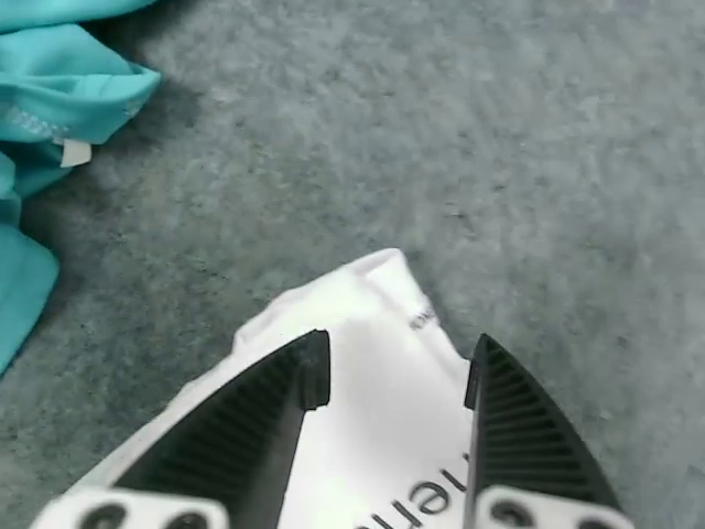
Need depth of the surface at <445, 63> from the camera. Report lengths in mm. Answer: The camera sees the surface at <445, 63> at a depth of 189 mm.
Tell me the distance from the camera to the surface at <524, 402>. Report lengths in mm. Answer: The depth of the surface at <524, 402> is 104 mm.
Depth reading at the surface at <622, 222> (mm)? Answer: In camera coordinates, the surface at <622, 222> has a depth of 197 mm.
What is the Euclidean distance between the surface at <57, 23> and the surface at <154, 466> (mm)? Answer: The real-world distance between the surface at <57, 23> and the surface at <154, 466> is approximately 138 mm.
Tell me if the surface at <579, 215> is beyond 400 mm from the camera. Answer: no
